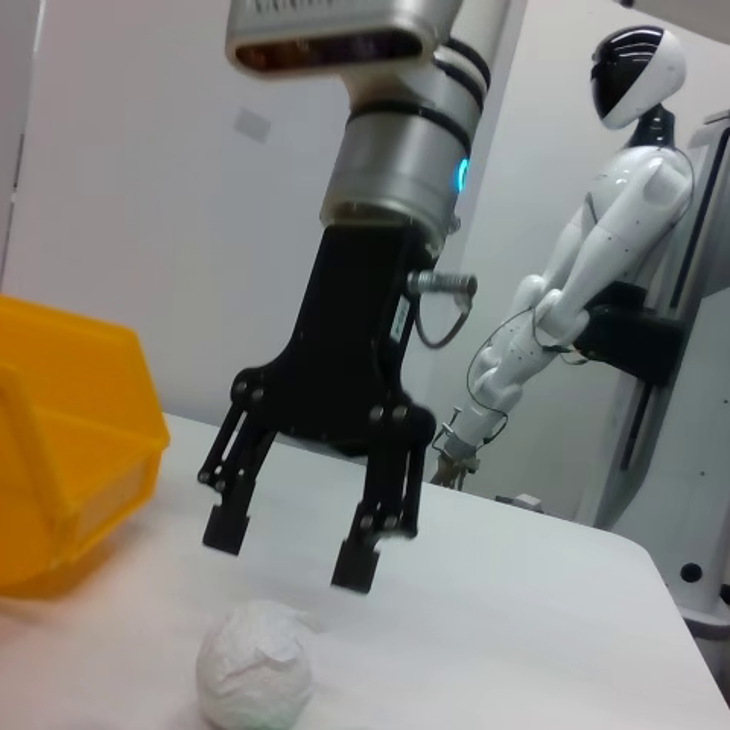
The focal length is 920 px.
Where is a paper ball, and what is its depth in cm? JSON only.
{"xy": [256, 665], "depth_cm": 37.1}
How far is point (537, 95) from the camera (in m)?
2.449
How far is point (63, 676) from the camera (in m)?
0.406
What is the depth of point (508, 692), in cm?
47.8
